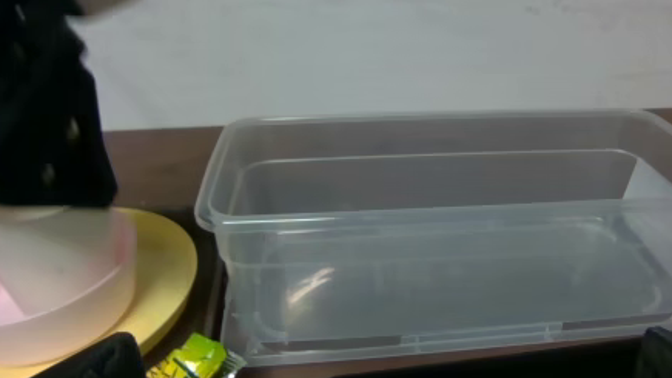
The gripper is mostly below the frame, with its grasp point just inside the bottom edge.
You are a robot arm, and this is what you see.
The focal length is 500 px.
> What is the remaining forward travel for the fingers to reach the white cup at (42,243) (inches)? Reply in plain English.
Measured along the approach axis, the fingertips are short of the white cup at (42,243) by 6.6 in.
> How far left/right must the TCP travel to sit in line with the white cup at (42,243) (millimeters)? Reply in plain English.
The side-to-side move that centers the gripper on the white cup at (42,243) is 190 mm to the left.
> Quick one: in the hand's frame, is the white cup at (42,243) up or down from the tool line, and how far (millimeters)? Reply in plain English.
The gripper's vertical error to the white cup at (42,243), expressed in its own frame, is 71 mm down.
